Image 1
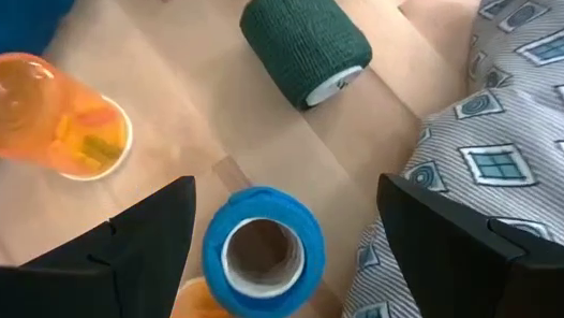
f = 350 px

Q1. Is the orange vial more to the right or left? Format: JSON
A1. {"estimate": "left"}

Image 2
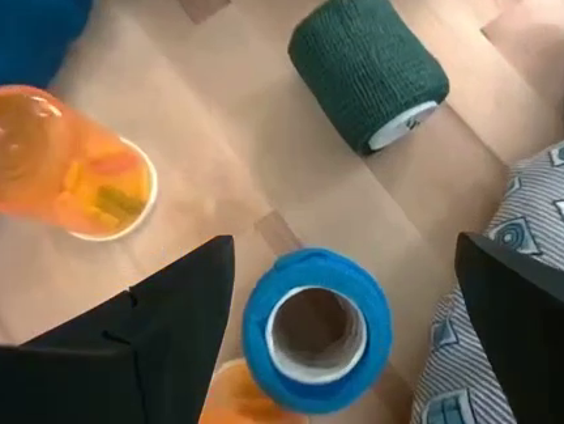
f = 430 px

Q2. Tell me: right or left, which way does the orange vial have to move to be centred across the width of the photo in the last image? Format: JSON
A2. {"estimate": "right"}

